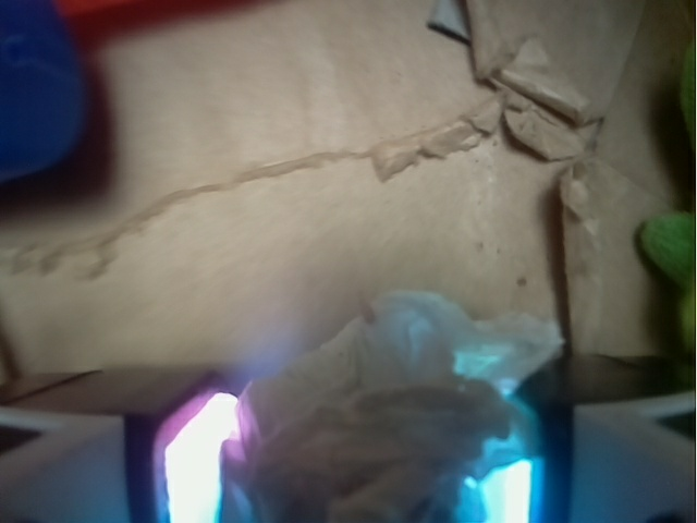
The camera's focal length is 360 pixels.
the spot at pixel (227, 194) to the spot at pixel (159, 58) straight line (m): 0.039
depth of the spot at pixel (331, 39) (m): 0.088
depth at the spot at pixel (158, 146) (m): 0.090
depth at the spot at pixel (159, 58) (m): 0.088
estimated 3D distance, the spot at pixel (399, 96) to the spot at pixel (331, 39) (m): 0.022
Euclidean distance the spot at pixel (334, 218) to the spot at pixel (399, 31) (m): 0.049
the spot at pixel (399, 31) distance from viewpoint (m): 0.086
